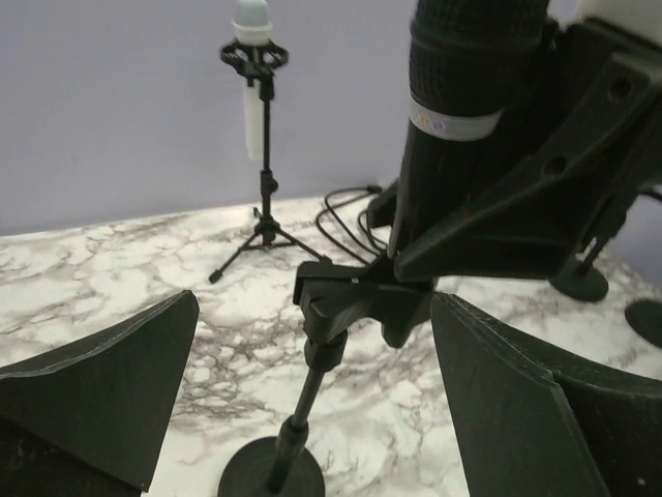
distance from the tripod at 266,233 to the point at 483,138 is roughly 51.7 centimetres
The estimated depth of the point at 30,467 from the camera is 6.7 centimetres.
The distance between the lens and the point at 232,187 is 76.7 centimetres.
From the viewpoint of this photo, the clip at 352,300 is 21.5 centimetres away.
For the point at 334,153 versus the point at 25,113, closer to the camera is the point at 25,113.
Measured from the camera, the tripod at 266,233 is 64.8 centimetres away.
